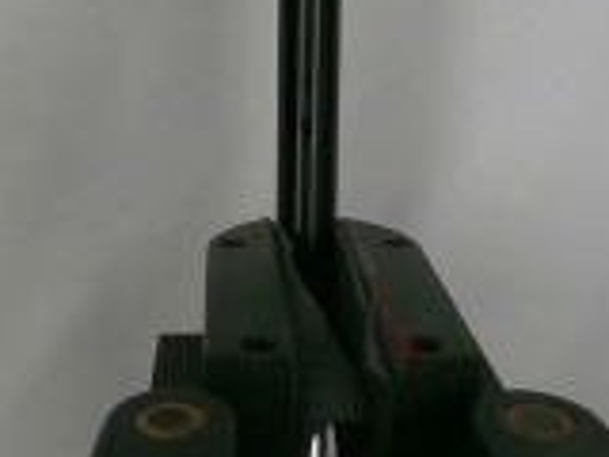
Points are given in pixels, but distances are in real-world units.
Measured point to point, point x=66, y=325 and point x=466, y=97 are 7.5 cm apart.
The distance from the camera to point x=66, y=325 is 13.7 cm.
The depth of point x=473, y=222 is 13.5 cm.
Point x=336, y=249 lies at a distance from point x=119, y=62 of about 5.7 cm.
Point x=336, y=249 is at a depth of 9.7 cm.
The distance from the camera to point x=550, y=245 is 13.5 cm.
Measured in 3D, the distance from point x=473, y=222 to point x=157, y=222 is 5.1 cm.
